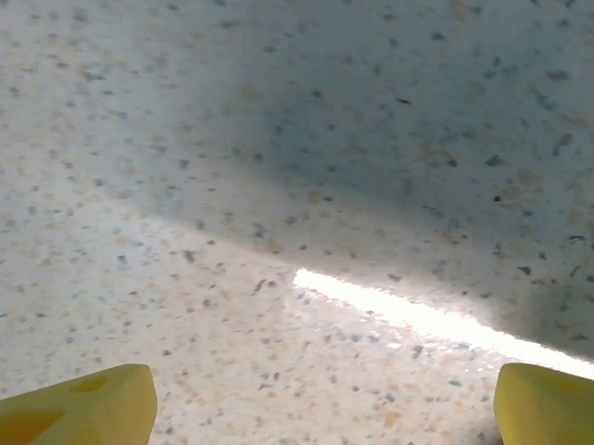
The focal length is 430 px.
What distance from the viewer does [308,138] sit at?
0.109 meters

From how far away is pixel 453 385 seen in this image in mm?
112

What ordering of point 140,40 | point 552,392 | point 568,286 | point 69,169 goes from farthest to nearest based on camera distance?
point 69,169 → point 140,40 → point 568,286 → point 552,392

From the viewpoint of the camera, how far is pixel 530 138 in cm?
9.0

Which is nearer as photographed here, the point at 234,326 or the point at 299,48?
the point at 299,48

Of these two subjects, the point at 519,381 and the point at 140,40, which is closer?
the point at 519,381

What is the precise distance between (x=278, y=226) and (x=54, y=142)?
83 mm

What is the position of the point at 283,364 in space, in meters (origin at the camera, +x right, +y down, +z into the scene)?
(-0.004, 0.044, 0.132)

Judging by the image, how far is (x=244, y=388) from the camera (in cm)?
14.1

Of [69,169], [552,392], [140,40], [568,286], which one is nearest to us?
[552,392]

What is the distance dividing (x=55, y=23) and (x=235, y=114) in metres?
0.065

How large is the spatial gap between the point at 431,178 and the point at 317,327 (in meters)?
0.054

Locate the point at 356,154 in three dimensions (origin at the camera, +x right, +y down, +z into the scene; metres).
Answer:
(0.015, -0.017, 0.106)

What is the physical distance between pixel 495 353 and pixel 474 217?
0.118ft

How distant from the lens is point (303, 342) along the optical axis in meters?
0.127

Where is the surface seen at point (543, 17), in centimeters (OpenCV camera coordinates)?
(4.9, -4.1, 8.3)

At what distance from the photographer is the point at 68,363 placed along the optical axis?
0.572 ft

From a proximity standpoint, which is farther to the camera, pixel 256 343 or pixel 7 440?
pixel 256 343

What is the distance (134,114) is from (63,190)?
0.043 m

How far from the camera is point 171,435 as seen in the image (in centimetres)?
16.2

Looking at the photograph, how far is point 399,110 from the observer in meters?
0.099

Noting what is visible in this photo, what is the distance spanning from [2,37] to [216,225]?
9.2 centimetres

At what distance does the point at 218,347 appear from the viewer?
0.462 feet
